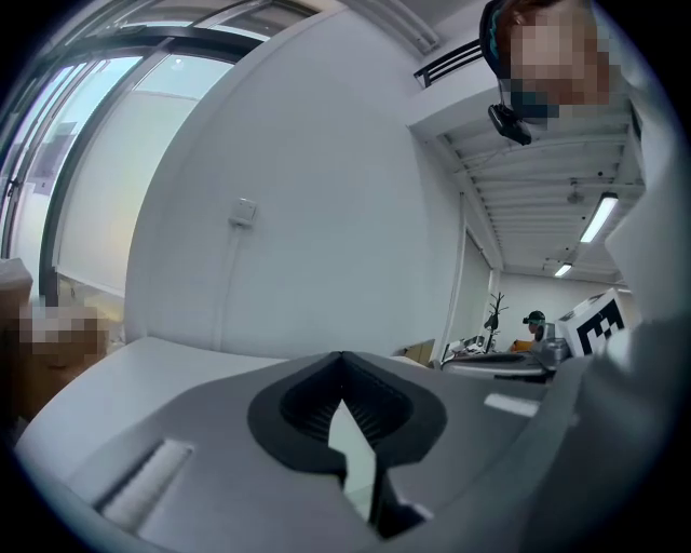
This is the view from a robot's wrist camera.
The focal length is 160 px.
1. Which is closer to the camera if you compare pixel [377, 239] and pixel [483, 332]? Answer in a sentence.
That would be pixel [377, 239].
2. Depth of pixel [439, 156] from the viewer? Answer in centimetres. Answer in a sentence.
The depth is 132.0 centimeters.
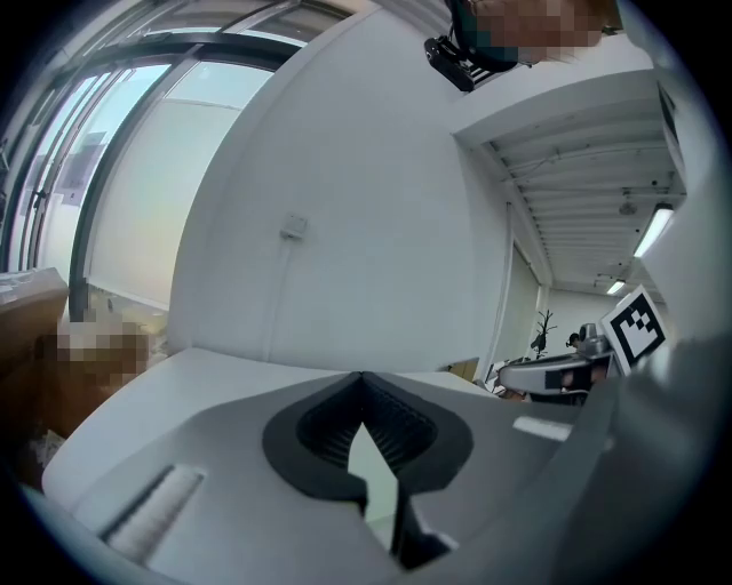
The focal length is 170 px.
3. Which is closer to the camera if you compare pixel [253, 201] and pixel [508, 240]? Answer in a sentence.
That would be pixel [253, 201].
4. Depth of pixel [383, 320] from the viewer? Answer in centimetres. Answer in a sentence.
The depth is 80.3 centimeters.
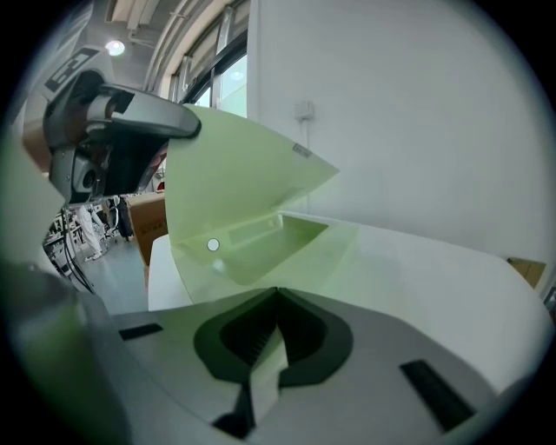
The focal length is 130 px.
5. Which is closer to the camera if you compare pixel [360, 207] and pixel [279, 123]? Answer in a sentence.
That would be pixel [360, 207].
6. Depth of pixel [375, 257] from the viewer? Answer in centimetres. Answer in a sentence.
The depth is 25.1 centimeters.
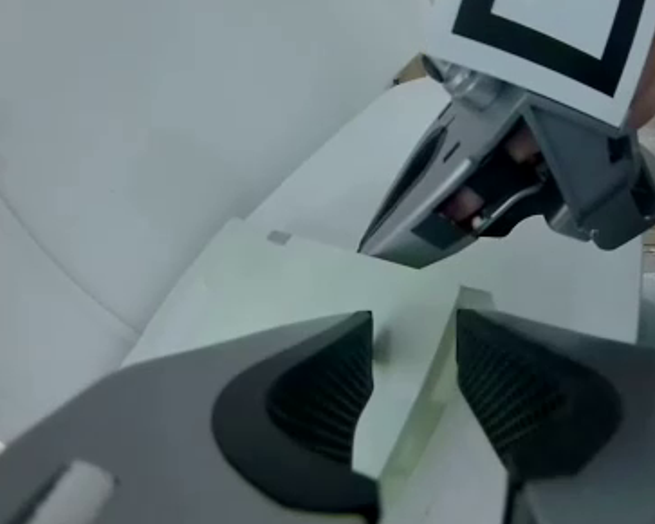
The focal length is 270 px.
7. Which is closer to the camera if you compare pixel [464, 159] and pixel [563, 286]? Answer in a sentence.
That would be pixel [464, 159].
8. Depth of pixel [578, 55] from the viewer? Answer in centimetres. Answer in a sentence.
The depth is 4.5 centimeters.
